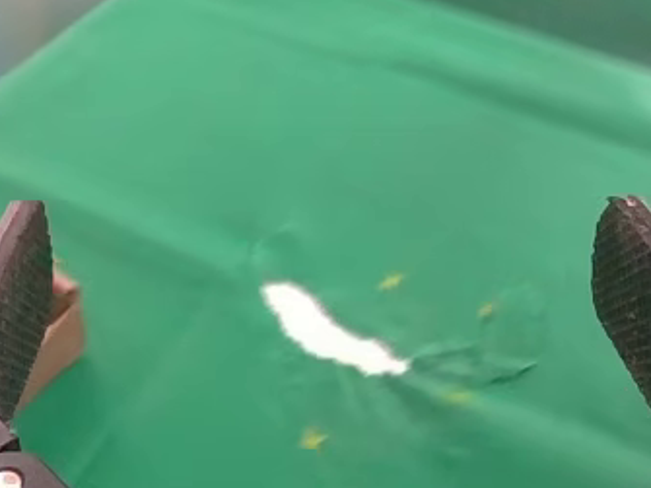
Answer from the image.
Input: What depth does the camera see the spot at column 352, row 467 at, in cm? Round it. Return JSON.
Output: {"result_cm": 45}
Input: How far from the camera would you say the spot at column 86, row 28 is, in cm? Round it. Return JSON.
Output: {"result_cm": 68}
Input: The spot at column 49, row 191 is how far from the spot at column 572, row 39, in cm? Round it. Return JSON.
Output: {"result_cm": 189}
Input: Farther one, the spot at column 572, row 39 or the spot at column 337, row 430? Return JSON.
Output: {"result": "spot at column 572, row 39"}
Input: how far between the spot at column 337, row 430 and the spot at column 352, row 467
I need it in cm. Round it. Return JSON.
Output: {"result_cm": 2}
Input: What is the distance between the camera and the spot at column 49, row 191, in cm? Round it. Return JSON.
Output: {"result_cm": 55}
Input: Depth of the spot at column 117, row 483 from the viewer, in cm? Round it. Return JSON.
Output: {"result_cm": 43}
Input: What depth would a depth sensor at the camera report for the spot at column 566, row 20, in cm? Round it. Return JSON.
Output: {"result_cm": 224}
